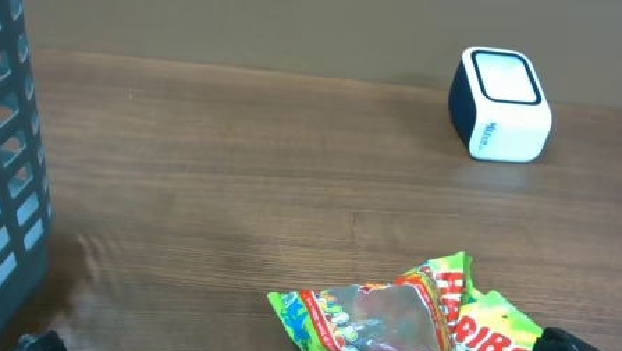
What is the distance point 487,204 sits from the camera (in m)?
0.454

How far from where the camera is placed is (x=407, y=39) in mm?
610

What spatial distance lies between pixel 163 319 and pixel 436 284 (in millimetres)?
192

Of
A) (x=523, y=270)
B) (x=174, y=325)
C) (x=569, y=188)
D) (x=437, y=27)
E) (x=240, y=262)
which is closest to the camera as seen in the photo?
(x=174, y=325)

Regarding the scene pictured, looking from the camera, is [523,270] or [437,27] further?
[437,27]

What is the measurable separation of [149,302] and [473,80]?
1.336ft

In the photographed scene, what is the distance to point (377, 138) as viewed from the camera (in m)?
0.524

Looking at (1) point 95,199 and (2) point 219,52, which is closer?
(1) point 95,199

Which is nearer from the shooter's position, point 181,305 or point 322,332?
point 322,332

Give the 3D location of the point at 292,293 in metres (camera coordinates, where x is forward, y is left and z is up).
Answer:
(0.307, 0.012, -0.081)

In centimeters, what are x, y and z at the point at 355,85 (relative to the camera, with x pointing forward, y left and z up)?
(62.5, -6.1, 12.2)

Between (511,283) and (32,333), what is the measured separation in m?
0.357

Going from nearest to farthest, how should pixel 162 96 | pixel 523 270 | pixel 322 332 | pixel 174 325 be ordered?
1. pixel 322 332
2. pixel 174 325
3. pixel 523 270
4. pixel 162 96

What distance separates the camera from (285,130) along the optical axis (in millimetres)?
512

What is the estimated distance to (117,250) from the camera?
0.346 m

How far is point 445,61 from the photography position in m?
0.630

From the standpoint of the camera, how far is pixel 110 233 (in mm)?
359

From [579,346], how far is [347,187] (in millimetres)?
364

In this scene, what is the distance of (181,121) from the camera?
50.1cm

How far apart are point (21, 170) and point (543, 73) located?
641mm

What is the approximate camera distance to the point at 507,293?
0.362 metres

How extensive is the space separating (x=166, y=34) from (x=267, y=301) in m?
0.420

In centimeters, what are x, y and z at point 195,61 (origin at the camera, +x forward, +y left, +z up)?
(62.1, 15.8, 15.4)
